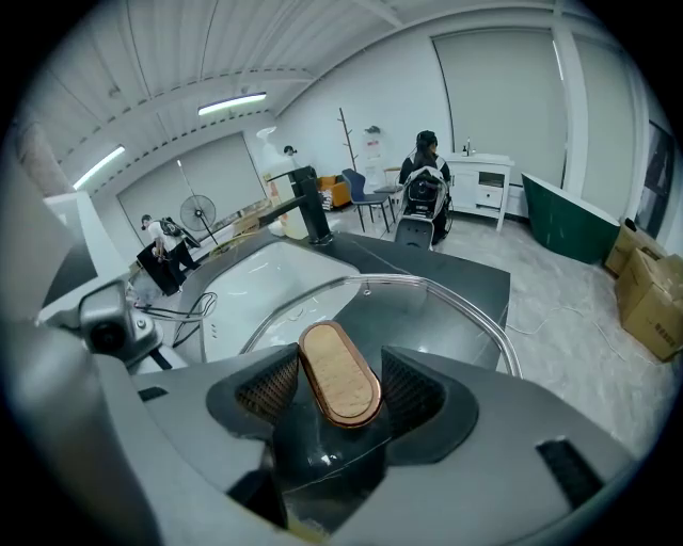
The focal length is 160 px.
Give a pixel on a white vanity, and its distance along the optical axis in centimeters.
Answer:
(482, 183), 127.8 centimeters

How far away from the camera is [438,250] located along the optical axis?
4.708 feet

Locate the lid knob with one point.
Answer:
(339, 371)

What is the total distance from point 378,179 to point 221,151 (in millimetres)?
4029

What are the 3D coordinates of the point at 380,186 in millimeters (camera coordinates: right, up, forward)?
(673, 1438, 2543)

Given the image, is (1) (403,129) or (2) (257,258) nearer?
(2) (257,258)

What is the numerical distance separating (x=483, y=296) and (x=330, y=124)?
3.736 metres

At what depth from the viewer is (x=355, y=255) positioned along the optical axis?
1.049 feet

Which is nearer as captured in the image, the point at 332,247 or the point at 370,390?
the point at 370,390

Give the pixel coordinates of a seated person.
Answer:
[426,156]

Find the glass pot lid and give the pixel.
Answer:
[448,320]

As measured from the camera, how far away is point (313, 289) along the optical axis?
0.255 metres

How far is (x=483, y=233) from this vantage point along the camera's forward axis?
4.670ft

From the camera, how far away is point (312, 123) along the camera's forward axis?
8.978 ft

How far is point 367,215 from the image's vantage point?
2.497 m

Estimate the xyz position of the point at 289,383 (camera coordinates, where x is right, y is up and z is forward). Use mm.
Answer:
(-31, -69, 84)

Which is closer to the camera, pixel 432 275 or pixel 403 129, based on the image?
pixel 432 275

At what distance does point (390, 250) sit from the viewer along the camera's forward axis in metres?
0.303

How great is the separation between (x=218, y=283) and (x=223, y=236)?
13.125ft

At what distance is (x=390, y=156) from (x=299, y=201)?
105.29 inches

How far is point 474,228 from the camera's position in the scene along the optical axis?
5.009 ft
